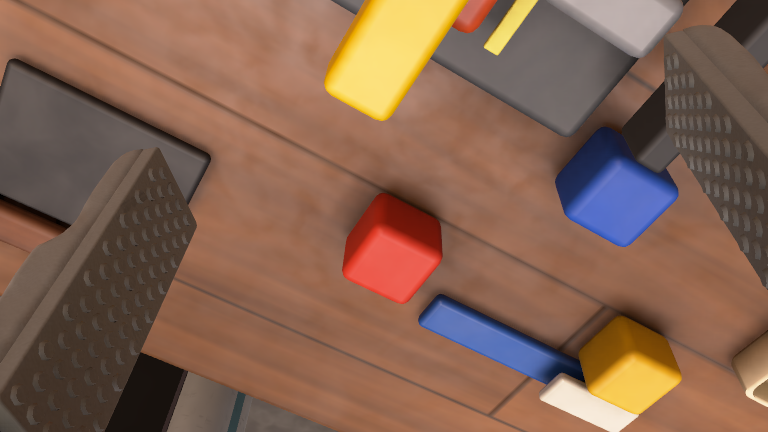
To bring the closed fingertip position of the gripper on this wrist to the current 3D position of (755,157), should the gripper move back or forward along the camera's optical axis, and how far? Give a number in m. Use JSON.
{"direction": "back", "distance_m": 0.049}

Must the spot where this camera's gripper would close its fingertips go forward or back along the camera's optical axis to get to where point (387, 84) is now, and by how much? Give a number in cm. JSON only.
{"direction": "forward", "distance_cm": 9.3}

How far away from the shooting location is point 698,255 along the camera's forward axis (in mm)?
421

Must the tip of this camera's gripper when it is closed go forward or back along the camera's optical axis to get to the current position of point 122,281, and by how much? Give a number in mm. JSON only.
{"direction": "back", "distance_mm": 20}

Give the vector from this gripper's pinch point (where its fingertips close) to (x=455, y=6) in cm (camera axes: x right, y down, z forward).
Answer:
(1.8, -5.2, 7.7)

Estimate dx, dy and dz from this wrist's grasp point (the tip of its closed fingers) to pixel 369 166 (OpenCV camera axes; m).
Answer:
(-0.013, -0.012, 0.248)

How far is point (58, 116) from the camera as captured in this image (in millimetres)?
373

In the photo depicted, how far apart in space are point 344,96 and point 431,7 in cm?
4.3

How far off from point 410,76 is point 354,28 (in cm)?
2.5

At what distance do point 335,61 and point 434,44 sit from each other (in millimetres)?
35

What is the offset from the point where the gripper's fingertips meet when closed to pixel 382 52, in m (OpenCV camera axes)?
(-0.005, -0.039, 0.086)

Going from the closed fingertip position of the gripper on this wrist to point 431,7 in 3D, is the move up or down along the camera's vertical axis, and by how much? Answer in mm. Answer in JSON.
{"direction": "up", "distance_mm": 51}

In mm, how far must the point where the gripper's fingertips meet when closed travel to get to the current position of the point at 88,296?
69

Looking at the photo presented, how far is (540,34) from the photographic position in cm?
31.8

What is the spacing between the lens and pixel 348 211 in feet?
1.350

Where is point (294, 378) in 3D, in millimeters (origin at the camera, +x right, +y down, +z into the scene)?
(-65, 118, 497)

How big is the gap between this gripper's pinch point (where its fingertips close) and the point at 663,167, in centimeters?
19.2

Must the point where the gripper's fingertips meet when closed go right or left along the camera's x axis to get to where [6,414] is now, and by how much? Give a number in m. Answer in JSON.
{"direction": "left", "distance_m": 0.056}

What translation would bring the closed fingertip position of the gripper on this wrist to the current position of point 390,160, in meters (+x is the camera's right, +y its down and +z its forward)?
(-0.001, -0.015, 0.245)

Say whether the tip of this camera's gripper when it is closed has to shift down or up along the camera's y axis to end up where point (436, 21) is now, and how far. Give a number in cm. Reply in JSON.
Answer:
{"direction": "up", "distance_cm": 4.8}
